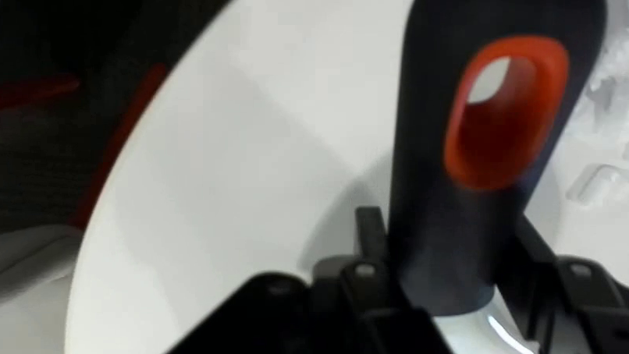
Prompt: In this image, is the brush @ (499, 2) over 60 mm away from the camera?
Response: Yes.

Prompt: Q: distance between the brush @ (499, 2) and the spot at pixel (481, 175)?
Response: About 41 mm.

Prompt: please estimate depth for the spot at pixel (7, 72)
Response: Depth: 1113 mm.

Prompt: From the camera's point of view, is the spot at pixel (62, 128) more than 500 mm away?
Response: Yes.

